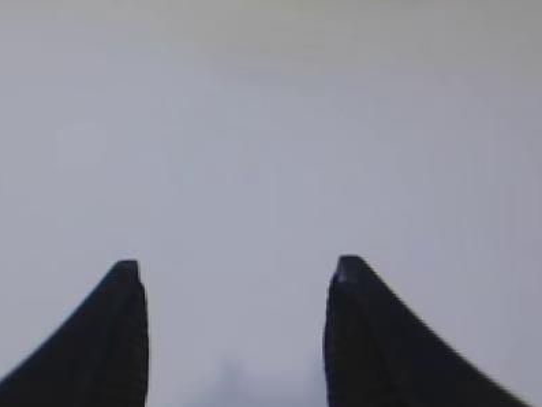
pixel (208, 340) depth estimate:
0.344 m
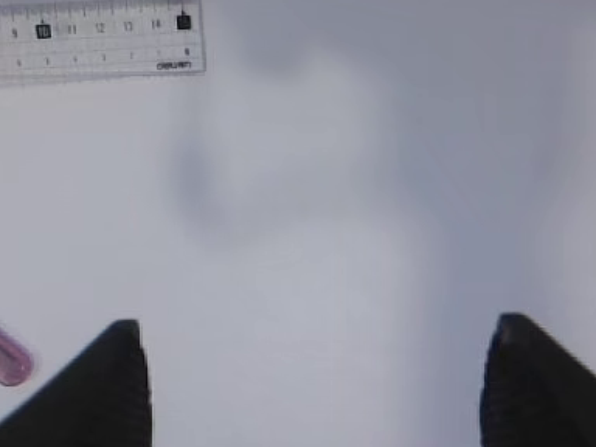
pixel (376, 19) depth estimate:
0.275 m
